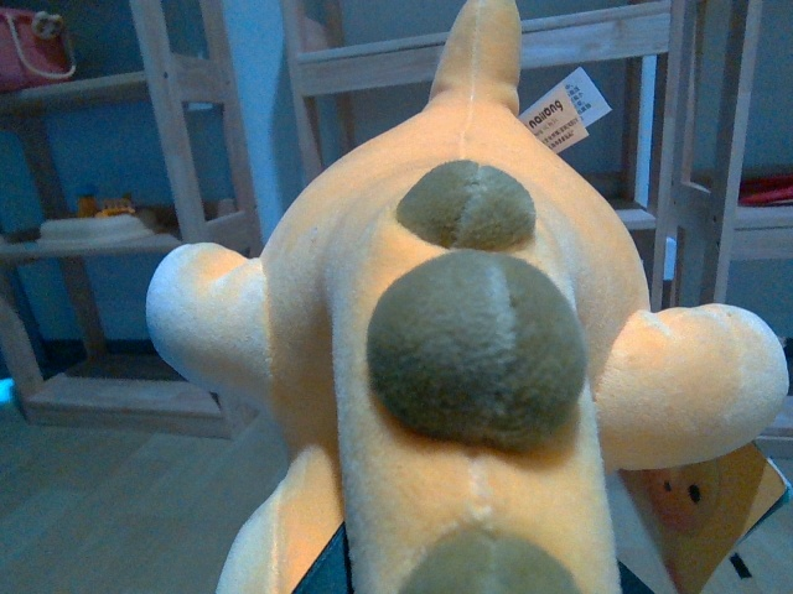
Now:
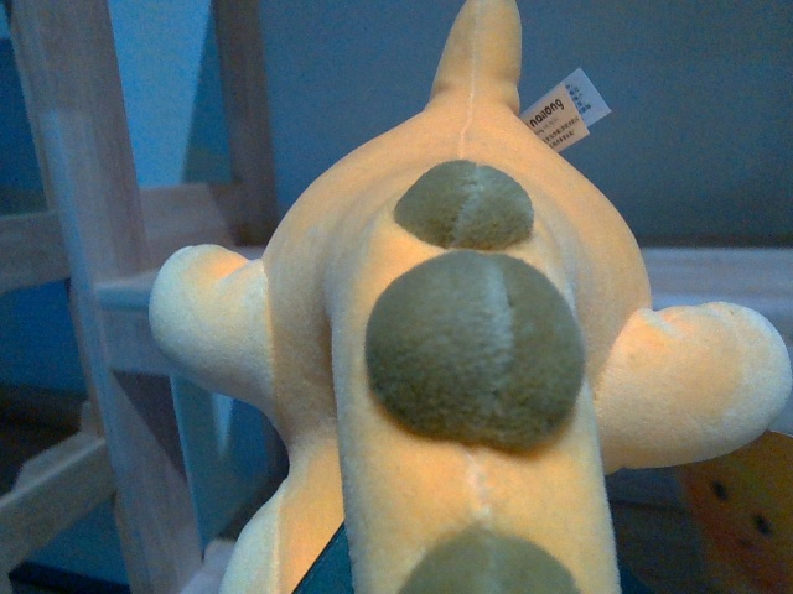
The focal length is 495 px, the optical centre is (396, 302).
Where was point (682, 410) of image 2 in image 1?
moved
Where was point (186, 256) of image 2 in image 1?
moved
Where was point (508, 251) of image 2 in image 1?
moved
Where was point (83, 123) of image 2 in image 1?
out of view
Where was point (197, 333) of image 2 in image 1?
moved
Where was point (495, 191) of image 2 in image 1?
moved
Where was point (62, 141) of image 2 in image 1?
out of view
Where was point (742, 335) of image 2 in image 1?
moved
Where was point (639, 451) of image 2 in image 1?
moved
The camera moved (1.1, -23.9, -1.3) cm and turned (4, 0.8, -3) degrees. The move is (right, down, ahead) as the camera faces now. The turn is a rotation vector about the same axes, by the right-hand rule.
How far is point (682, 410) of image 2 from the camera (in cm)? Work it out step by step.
In image 1: it moved, so can't triangulate
Depth ≈ 11.0 cm
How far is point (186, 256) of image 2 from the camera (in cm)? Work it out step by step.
In image 1: it moved, so can't triangulate
Depth ≈ 13.8 cm
